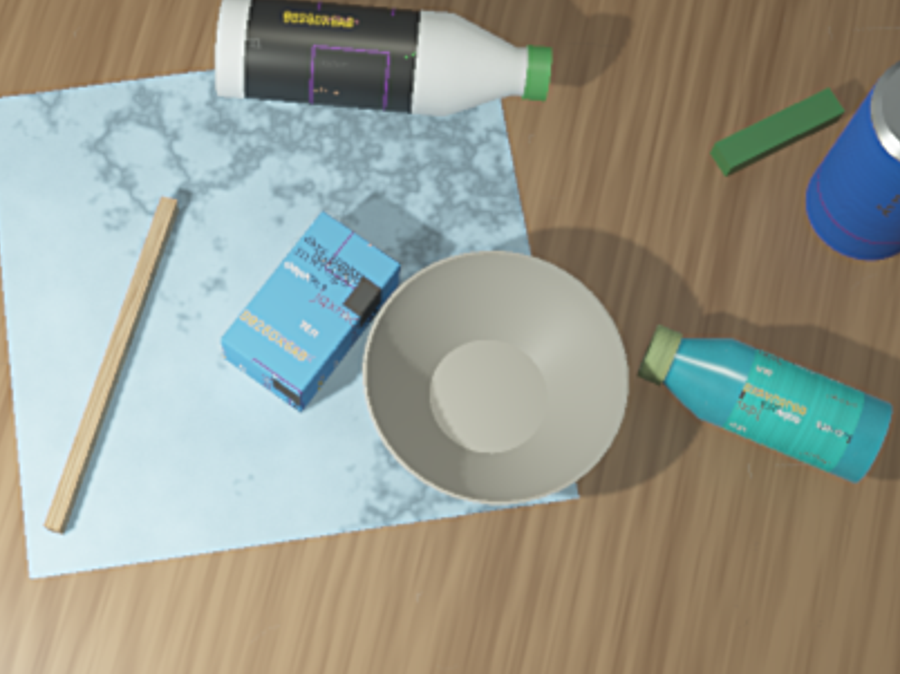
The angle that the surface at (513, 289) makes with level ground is 47 deg.
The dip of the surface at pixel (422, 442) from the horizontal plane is 45 deg.
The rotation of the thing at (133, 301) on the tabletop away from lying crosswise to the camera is 75 deg.
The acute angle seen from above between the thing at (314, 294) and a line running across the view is 55 deg.
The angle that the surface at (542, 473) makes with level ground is 48 deg.
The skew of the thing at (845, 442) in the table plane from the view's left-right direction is 23 deg.
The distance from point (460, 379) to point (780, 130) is 232 mm.
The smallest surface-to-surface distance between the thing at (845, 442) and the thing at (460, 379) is 14 mm.
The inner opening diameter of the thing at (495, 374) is 134 mm.
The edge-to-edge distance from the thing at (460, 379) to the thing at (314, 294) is 10 mm.
